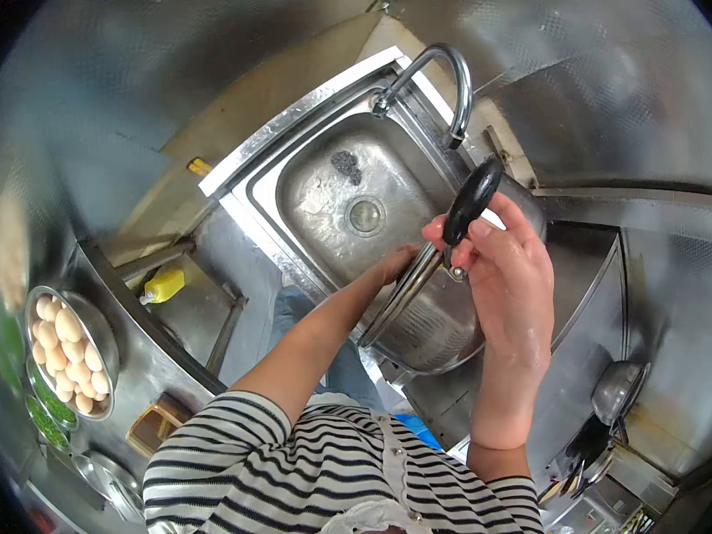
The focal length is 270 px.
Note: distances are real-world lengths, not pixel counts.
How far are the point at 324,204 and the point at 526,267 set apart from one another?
0.58 meters

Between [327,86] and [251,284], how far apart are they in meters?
0.94

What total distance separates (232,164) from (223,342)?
0.54 meters

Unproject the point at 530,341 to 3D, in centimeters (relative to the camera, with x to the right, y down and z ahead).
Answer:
(11.7, 5.0, 15.1)

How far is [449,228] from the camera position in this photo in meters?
0.19

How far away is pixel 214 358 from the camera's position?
641mm

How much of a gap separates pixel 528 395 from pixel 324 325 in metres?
0.26

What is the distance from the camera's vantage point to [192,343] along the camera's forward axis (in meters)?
0.98

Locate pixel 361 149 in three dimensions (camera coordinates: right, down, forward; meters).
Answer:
(0.011, -0.297, 0.647)

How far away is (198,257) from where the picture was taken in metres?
1.08

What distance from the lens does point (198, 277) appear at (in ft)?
3.10

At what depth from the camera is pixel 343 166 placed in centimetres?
61.9

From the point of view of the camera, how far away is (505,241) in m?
0.14

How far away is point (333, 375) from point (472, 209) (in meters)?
0.67

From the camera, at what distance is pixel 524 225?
0.562ft

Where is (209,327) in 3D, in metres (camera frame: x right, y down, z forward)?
(-0.612, 0.250, 1.001)

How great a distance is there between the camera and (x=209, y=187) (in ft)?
1.25
